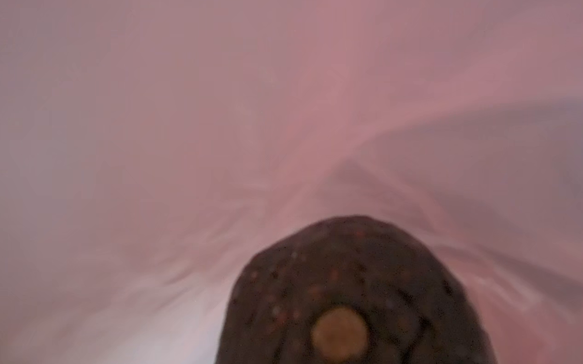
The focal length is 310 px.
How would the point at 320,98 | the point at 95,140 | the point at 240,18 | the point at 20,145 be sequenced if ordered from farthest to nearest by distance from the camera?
the point at 20,145, the point at 95,140, the point at 240,18, the point at 320,98

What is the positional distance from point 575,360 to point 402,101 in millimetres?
98

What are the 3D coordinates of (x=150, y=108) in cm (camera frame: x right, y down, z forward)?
(-7.2, -3.6, 17.3)

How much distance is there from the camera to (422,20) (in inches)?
4.61

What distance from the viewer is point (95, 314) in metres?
0.172

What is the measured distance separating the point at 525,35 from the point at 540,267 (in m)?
0.076

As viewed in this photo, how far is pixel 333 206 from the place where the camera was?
124 mm

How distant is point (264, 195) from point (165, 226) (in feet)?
0.183

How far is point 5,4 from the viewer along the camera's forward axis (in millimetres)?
244

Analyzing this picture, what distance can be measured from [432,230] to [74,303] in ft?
0.613

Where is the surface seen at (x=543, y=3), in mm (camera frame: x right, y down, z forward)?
(89, -59, 100)

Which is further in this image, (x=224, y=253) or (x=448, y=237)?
(x=224, y=253)

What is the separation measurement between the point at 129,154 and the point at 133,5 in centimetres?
8.2

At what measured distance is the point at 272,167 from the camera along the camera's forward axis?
5.44 inches

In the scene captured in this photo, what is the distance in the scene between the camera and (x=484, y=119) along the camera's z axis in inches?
4.08

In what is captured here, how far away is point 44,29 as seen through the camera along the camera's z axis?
0.724 feet

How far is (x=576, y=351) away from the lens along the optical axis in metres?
0.085

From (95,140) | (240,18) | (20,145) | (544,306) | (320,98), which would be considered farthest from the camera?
(20,145)

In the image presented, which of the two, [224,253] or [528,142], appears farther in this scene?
[224,253]

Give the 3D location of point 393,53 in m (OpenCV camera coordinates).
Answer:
(0.041, -0.048, 0.121)

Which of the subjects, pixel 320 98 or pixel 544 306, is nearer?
pixel 544 306

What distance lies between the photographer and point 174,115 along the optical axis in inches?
6.51

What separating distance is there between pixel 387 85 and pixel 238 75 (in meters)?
0.071
